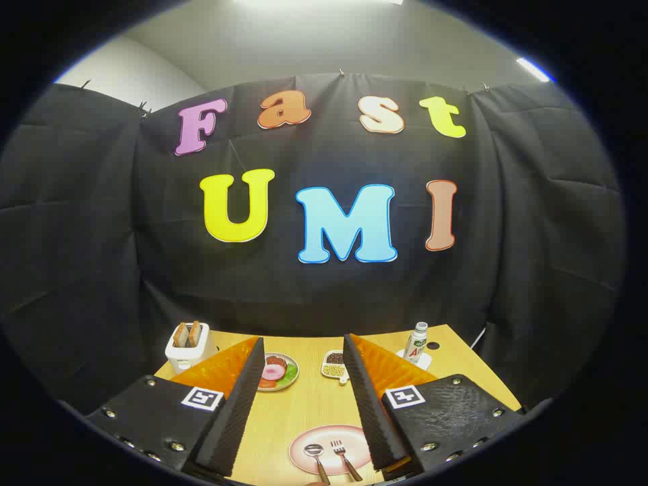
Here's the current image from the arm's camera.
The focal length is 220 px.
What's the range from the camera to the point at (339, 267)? 0.763 meters
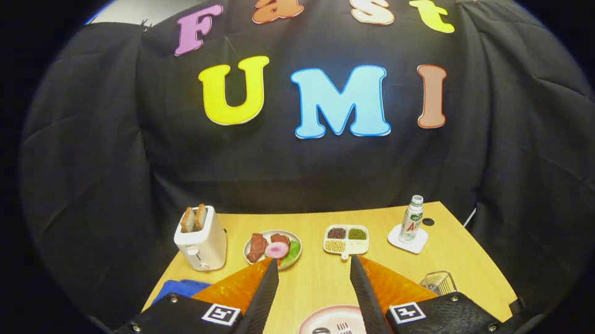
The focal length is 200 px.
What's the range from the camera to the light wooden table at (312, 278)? 0.485 meters
